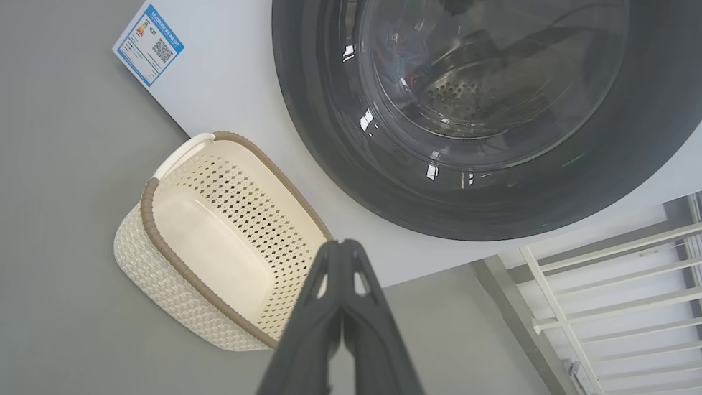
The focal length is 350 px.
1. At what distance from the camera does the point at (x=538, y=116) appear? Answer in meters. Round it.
0.42 meters
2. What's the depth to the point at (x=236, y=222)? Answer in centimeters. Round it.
59 centimeters
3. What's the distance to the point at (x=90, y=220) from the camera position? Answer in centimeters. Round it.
42 centimeters
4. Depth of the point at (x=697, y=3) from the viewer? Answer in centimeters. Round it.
30 centimeters
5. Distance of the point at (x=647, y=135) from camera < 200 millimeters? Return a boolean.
False
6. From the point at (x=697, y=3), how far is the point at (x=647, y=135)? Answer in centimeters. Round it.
13 centimeters
